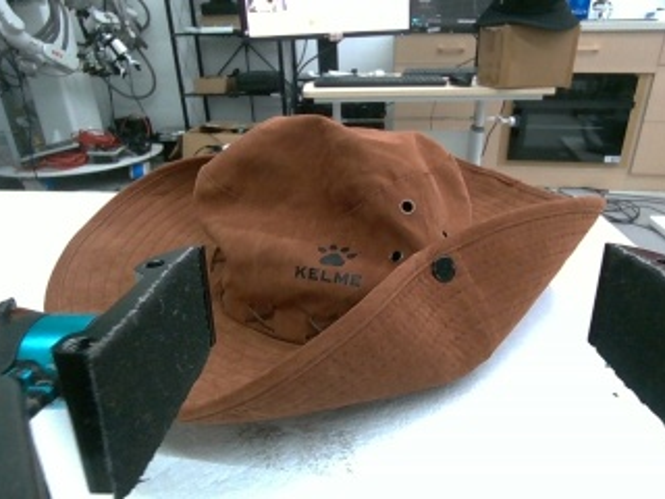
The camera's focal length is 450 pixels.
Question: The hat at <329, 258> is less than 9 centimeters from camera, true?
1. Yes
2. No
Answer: 2. No

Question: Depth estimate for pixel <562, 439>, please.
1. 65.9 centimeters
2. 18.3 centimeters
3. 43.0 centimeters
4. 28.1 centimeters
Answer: 2. 18.3 centimeters

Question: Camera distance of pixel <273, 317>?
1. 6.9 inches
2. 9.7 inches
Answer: 2. 9.7 inches

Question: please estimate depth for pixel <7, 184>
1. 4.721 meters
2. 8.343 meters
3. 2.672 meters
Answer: 3. 2.672 meters

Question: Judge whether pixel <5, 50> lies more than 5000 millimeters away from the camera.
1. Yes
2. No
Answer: 2. No

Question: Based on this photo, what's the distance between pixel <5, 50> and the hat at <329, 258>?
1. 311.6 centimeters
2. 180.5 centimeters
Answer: 1. 311.6 centimeters

